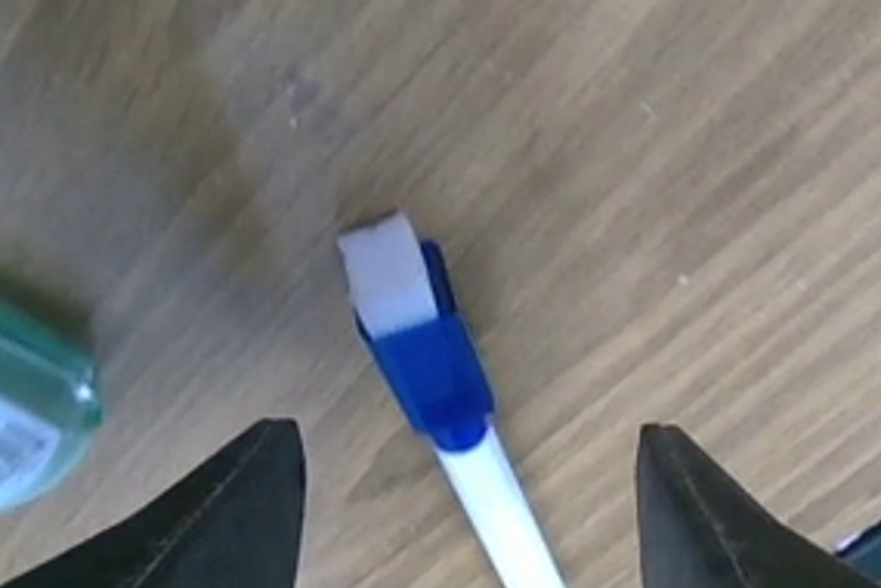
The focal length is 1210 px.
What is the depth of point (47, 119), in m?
0.125
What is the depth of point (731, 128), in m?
0.152
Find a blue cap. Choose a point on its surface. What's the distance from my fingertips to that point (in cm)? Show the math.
Where the fingertips would meet: at (466, 446), depth ≈ 14.9 cm
Blue cap: at (431, 363), depth ≈ 15.1 cm
Forward = object depth - fingertip depth = 15.1 - 14.9 = 0.2 cm
Right of the fingertips ≈ -0.4 cm
Down from the fingertips ≈ -1.0 cm
Distance = sqrt(forward^2 + right^2 + down^2) = sqrt(0.2^2 + (-0.4)^2 + (-1.0)^2) = 1.1 cm
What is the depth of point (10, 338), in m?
0.139
